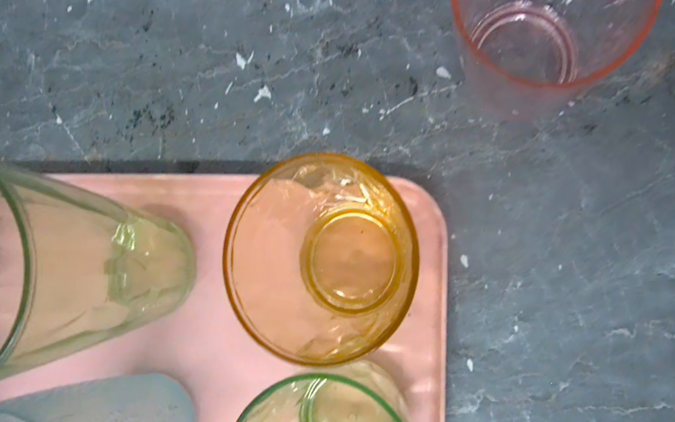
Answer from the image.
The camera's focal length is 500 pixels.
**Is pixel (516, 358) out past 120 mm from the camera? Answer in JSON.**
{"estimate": true}

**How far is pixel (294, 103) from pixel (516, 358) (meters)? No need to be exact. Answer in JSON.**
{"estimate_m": 0.20}

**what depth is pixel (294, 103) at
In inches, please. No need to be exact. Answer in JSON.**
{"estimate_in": 12}

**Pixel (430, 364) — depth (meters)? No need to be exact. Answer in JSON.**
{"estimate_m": 0.28}

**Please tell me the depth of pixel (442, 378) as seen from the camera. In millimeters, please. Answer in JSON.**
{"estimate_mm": 273}

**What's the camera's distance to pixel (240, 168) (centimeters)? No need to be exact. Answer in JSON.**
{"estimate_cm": 32}

